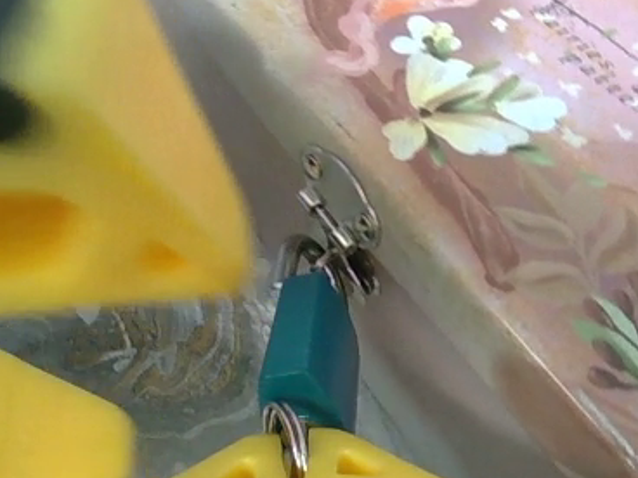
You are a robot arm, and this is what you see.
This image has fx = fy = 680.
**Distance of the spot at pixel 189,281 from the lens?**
7.1 cm.

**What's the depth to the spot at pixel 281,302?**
11.1 cm.

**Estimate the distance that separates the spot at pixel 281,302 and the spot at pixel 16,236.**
6.0 cm.

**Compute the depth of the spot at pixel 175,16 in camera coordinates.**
16.1 cm.

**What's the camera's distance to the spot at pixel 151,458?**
16.7 cm.

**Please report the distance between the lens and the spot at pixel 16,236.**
5.5 cm.

